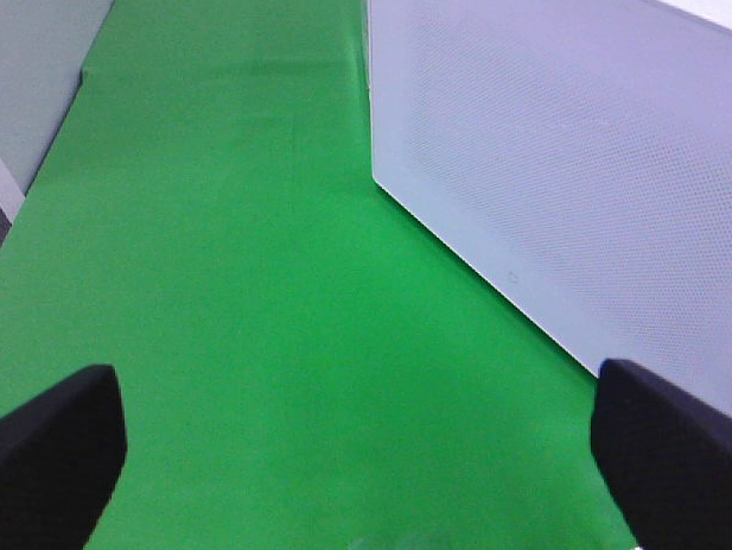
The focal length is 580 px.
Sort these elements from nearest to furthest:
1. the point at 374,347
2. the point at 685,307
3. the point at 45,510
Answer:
the point at 45,510 → the point at 685,307 → the point at 374,347

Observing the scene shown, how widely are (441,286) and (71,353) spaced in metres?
0.30

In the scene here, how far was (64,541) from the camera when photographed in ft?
0.33

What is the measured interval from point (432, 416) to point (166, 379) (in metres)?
0.20

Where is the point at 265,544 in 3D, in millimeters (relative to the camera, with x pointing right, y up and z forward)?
(-61, -162, 363)

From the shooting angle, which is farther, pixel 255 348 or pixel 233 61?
pixel 233 61

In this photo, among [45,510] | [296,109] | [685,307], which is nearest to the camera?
[45,510]

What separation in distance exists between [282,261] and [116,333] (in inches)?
5.68

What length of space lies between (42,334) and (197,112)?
311 mm

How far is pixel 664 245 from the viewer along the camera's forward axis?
0.31 meters

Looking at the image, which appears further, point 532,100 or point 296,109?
point 296,109

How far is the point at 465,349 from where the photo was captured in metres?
0.45

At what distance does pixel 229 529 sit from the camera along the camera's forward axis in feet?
1.21

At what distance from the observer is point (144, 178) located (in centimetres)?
59.3

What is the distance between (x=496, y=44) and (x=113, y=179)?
42.0 cm

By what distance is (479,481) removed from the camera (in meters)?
0.38

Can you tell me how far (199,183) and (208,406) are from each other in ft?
0.82

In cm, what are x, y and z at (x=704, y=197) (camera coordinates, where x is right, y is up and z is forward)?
(15.9, 3.6, 27.9)

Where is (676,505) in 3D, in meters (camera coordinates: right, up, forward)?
(0.050, -0.037, 0.097)

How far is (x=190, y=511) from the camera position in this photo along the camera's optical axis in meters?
0.38

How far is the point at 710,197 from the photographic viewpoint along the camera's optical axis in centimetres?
27.6

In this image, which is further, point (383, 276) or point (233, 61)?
point (233, 61)

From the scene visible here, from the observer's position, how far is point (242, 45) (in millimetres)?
760
